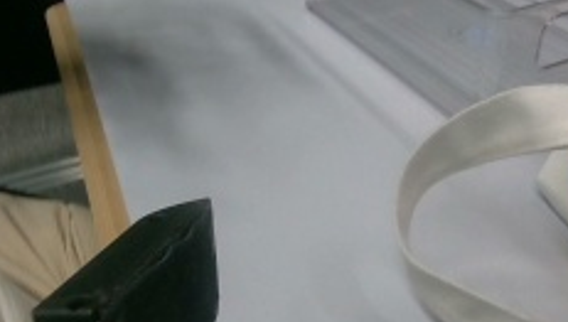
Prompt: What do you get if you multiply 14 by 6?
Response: 84

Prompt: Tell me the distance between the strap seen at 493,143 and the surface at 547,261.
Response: 8.1 centimetres.

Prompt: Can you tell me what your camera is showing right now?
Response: A white tabletop with a light wooden-looking edge, a looped off-white band on the right, a clear plastic item at the top right, and a dark gripper finger at the bottom left.

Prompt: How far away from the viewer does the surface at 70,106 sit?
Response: 40.6 centimetres.

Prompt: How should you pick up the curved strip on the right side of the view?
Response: Pinch the band gently between your fingers and lift slowly, as it looks flexible and could be caught on something out of view.

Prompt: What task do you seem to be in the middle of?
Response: It isn't clear from this view alone, but you may be about to handle the off-white band on the table.

